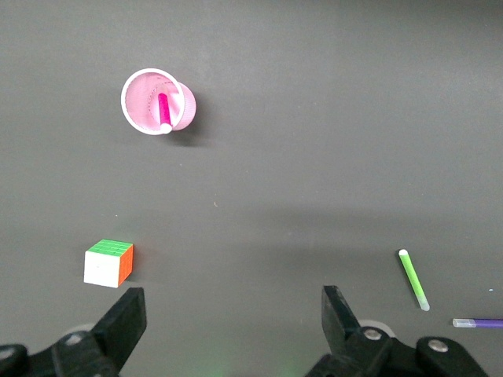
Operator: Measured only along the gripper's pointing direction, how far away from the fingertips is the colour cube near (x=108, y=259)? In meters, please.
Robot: Something like 0.350 m.
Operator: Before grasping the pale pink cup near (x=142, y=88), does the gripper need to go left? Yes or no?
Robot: yes
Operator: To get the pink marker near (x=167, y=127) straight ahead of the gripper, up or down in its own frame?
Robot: For pointing at the pink marker near (x=167, y=127), the required vertical shift in the gripper frame is up.
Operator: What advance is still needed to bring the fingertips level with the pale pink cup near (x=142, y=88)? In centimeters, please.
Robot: Roughly 31.3 cm.
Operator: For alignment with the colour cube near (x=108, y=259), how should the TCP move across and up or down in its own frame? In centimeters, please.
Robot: The sideways and vertical offset from the gripper's axis to the colour cube near (x=108, y=259) is 24.0 cm to the left and 8.5 cm down.
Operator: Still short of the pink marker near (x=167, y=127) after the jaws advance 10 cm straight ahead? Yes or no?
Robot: yes
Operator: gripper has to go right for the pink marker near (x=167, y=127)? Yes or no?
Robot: no
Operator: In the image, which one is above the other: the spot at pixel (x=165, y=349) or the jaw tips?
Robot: The jaw tips appear above the spot at pixel (x=165, y=349) in the image.
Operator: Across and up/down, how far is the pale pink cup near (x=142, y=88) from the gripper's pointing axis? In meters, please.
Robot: Move 0.159 m to the left and 0.193 m up.
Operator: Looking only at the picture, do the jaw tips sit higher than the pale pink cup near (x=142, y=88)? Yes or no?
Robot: No.
